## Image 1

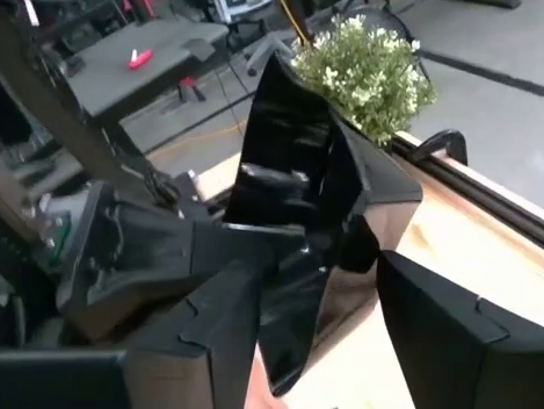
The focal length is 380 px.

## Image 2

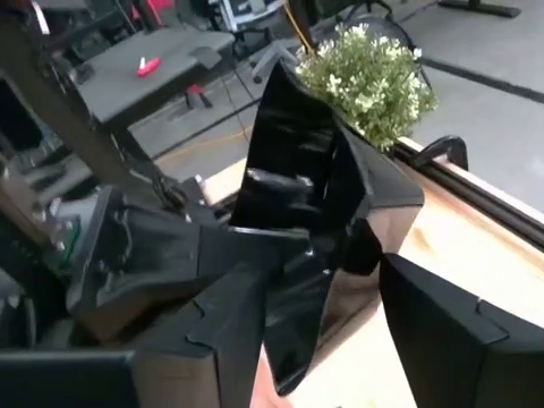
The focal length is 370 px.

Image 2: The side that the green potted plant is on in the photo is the right.
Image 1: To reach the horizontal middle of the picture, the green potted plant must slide left.
